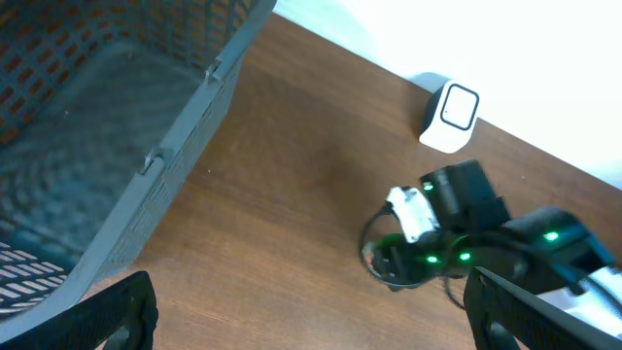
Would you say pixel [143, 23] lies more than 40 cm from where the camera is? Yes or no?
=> Yes.
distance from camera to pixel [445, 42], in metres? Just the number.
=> 0.628
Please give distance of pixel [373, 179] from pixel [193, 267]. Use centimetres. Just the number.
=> 36.4
